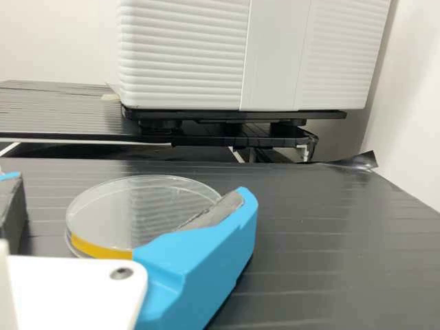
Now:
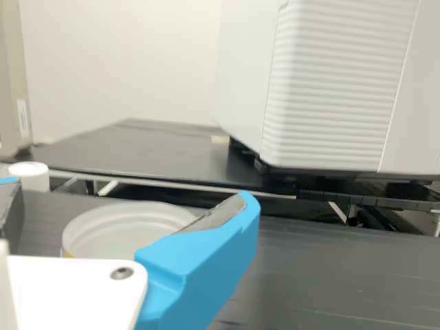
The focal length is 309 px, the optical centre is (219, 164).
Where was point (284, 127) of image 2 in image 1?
[134, 64]
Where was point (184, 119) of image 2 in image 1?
[82, 79]
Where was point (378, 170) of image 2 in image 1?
[240, 108]
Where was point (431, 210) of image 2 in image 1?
[297, 146]
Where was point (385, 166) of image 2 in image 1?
[245, 104]
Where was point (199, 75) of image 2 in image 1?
[92, 27]
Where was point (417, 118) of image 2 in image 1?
[270, 53]
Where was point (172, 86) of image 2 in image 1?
[62, 40]
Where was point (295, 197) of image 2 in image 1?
[170, 144]
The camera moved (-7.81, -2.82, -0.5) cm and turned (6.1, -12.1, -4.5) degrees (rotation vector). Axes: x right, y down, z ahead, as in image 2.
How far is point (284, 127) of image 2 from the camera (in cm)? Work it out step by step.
In image 1: (134, 64)
Lens distortion: small
Corrected for the turn = (134, 64) rotated by (-6.1, 12.1, 4.5) degrees = (209, 98)
Shift in x = 209 − 284 = -75 px
Pixels from centre = 209 − 219 = -10 px
Depth = (focal length × move right − pixels from centre × move ahead) ÷ shift = (309 × (-7.81) − (-10) × (-0.5)) ÷ (-75) = (-2413.29 − 5) ÷ (-75) = -2418.29 ÷ (-75) = 32.2 cm
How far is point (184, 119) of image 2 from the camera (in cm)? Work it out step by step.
In image 1: (82, 79)
Lens distortion: small
Corrected for the turn = (82, 79) rotated by (-6.1, 12.1, 4.5) degrees = (162, 111)
Shift in x = 162 − 184 = -22 px
Pixels from centre = 162 − 219 = -57 px
Depth = (focal length × move right − pixels from centre × move ahead) ÷ shift = (309 × (-7.81) − (-57) × (-0.5)) ÷ (-22) = (-2413.29 − 28.5) ÷ (-22) = -2441.79 ÷ (-22) = 111.0 cm
